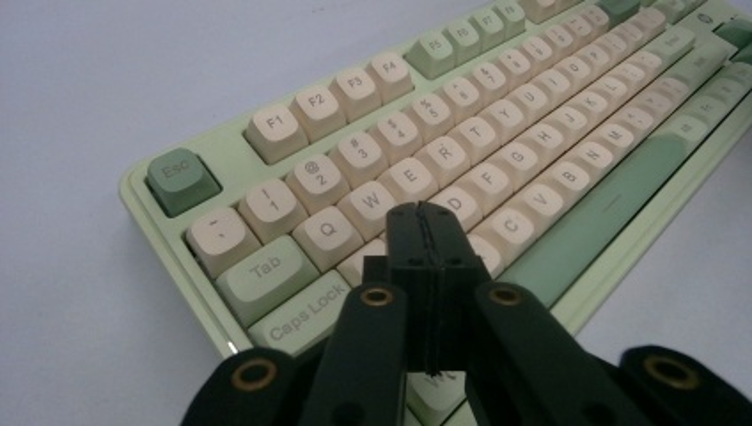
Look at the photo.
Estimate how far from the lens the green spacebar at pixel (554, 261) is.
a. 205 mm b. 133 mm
b. 133 mm

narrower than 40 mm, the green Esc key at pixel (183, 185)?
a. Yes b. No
a. Yes

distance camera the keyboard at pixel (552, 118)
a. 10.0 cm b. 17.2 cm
b. 17.2 cm

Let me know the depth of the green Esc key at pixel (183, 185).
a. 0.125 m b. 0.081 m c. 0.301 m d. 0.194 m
a. 0.125 m

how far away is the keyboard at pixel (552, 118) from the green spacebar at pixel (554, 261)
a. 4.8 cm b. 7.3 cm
b. 7.3 cm

